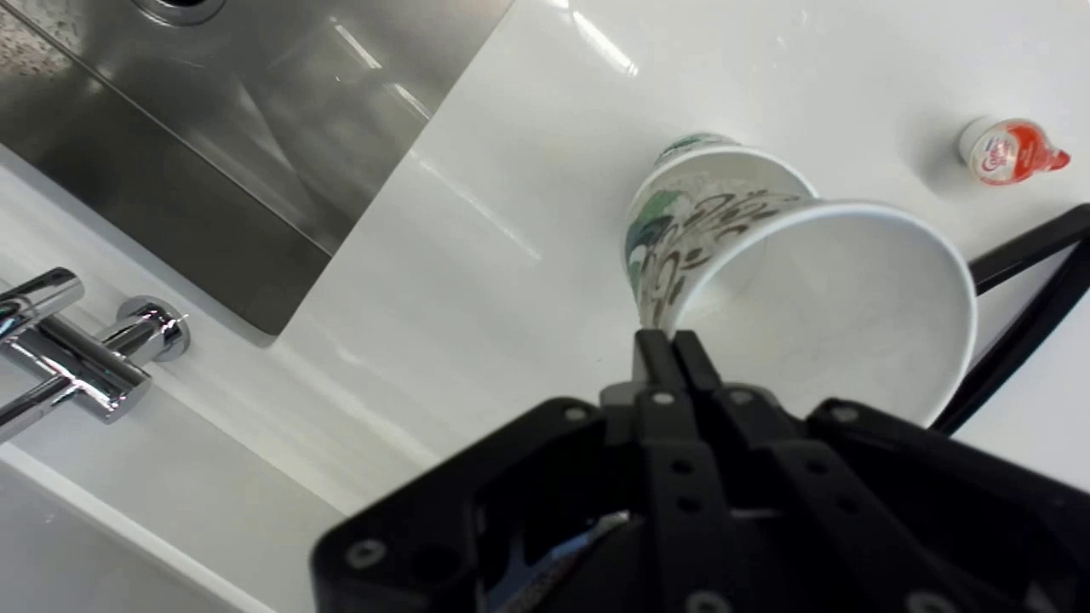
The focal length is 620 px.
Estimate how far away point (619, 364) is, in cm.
43.9
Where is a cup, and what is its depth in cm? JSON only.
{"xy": [834, 307], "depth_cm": 23.3}
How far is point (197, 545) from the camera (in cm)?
44.2
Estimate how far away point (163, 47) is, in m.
0.56
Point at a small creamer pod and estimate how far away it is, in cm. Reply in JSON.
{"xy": [1006, 151], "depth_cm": 31.9}
